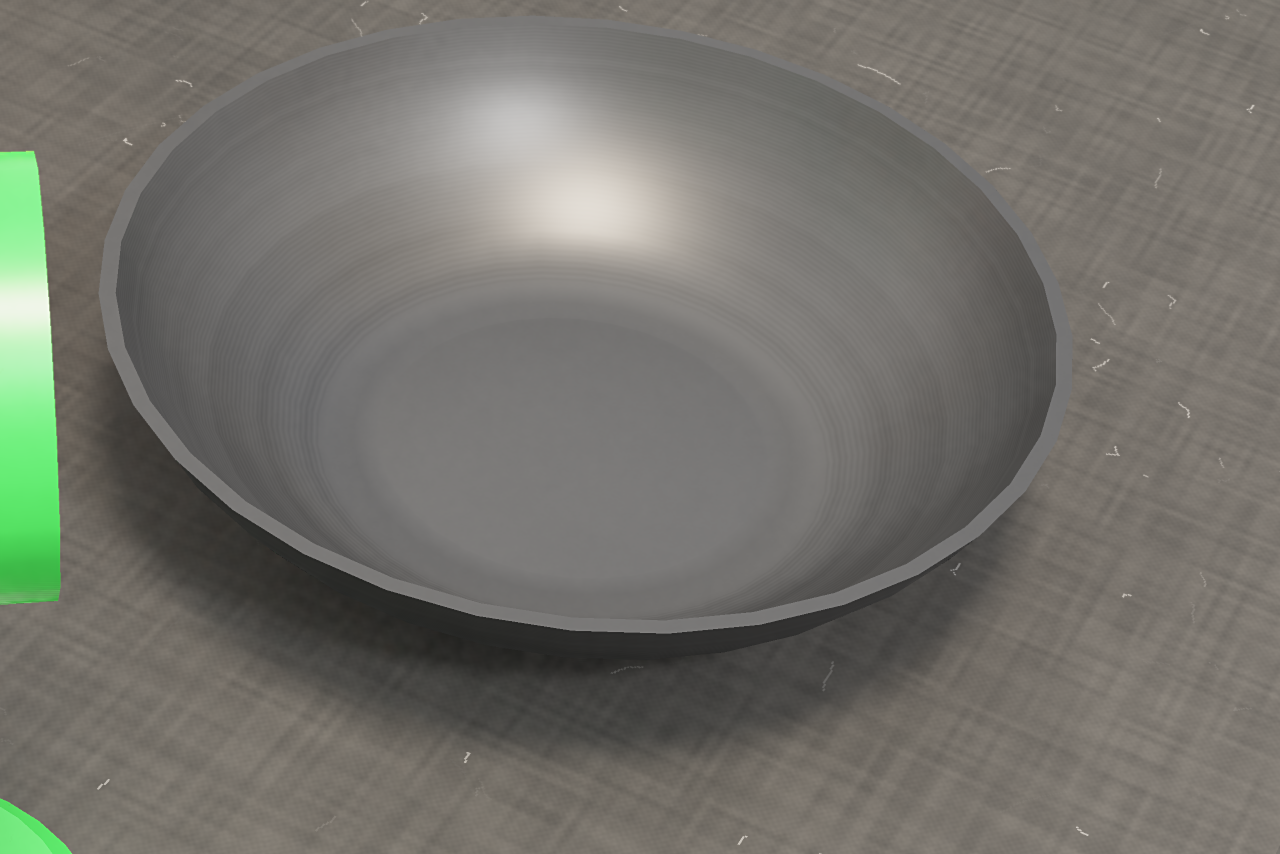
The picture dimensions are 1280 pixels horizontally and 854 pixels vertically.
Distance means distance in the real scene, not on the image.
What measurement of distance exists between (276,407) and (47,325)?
22.4cm

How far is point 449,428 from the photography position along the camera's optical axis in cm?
57.9

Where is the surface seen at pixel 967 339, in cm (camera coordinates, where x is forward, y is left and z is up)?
(58.2, -6.3, 1.7)

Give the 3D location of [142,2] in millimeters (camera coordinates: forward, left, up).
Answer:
(683, 112, 96)

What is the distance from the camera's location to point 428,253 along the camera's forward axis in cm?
61.0

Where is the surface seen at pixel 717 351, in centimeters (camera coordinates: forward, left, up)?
(60.4, -1.5, 1.5)

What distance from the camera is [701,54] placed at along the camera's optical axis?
2.033ft

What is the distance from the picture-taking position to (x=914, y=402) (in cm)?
58.2

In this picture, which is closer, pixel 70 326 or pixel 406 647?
pixel 406 647

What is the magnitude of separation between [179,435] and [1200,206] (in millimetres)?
252

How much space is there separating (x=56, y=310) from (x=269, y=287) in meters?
0.05

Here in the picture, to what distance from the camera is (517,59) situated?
2.032ft

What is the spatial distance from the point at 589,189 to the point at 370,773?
15.5 centimetres

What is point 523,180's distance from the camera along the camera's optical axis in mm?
620

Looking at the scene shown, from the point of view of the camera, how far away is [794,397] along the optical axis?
0.60 meters

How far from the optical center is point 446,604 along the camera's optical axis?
48.9 centimetres

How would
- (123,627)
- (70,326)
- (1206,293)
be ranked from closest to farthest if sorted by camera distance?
(123,627)
(70,326)
(1206,293)

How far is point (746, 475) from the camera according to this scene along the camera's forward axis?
0.58 metres

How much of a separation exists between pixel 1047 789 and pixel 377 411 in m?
0.15

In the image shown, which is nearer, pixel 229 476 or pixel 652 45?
pixel 229 476

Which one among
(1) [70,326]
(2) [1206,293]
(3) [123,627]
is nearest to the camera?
(3) [123,627]

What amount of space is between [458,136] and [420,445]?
0.08 metres
